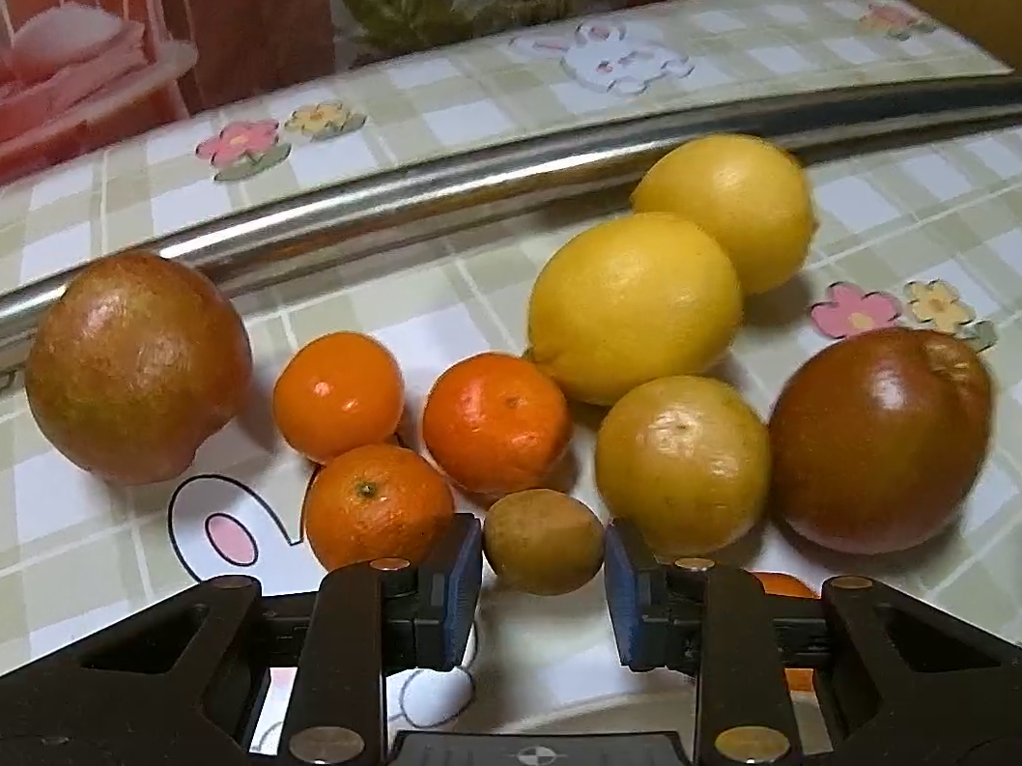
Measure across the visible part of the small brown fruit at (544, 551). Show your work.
Actual size ≈ 2.5 cm
Endpoints: (544, 488), (544, 595)
Size in pixels = 595 − 488 = 107 px
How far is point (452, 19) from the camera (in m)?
0.572
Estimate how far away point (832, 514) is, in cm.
16.9
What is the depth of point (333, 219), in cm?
23.9
